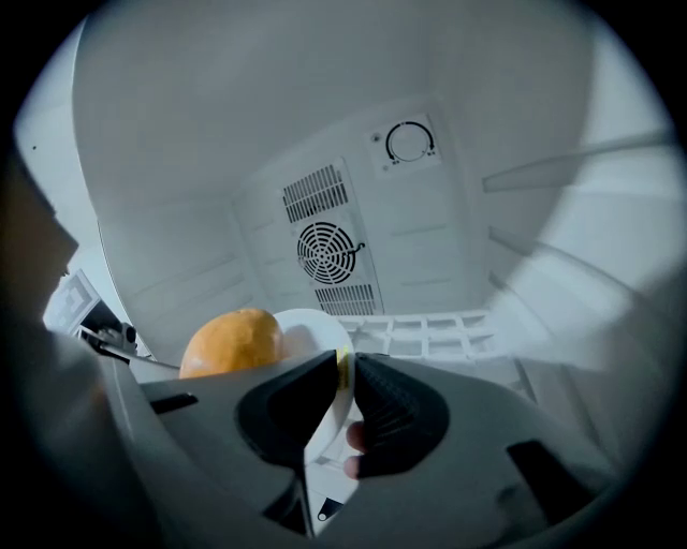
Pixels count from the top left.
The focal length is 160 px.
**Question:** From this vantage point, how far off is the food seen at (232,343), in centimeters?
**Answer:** Along the camera's viewing axis, the food seen at (232,343) is 9.9 cm out.

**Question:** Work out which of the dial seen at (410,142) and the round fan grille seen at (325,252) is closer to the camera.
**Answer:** Between the dial seen at (410,142) and the round fan grille seen at (325,252), the one closer to the camera is the dial.

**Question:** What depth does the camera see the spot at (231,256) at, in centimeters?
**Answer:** In this image, the depth of the spot at (231,256) is roughly 24.4 cm.

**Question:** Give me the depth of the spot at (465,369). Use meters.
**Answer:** The distance from the camera to the spot at (465,369) is 0.090 m.

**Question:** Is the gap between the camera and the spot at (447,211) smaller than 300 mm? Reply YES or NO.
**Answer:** YES

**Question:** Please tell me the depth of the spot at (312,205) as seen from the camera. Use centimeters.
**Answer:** The spot at (312,205) sits 18.6 cm from the camera.

